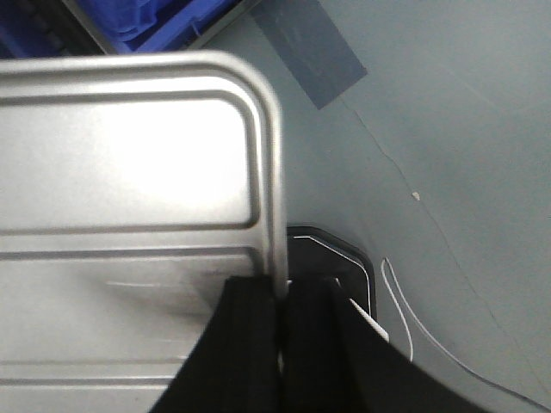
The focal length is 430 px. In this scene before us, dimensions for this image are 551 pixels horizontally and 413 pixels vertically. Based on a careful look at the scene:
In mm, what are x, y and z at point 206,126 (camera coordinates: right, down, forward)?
(-19, -18, 115)

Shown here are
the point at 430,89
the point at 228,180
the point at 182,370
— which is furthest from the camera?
the point at 430,89

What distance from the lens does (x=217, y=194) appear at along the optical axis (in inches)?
4.39

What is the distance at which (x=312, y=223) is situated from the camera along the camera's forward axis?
3.425 feet

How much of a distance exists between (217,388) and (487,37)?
43.00 inches

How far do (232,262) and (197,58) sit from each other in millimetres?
54

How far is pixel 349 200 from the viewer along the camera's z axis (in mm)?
951

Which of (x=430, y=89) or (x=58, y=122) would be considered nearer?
(x=58, y=122)

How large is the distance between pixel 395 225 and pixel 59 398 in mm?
863

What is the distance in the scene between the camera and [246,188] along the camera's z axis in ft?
0.364

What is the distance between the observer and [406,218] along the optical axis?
3.054 feet

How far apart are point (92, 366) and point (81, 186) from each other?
59 millimetres

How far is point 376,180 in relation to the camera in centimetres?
92.5

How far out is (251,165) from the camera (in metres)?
0.117

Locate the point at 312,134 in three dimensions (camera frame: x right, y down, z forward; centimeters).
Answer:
(8.7, -13.2, 98.0)

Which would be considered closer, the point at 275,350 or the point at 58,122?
the point at 275,350

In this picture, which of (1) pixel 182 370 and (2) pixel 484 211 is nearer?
(1) pixel 182 370

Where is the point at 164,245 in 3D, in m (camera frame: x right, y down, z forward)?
(-0.030, 0.015, 0.116)

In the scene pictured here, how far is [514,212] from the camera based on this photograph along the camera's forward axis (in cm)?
104.1

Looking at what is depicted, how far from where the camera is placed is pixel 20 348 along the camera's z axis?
0.428ft

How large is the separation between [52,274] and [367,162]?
85.2 centimetres

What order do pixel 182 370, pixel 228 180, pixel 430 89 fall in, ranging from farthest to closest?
pixel 430 89, pixel 228 180, pixel 182 370

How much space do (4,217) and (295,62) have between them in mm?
920
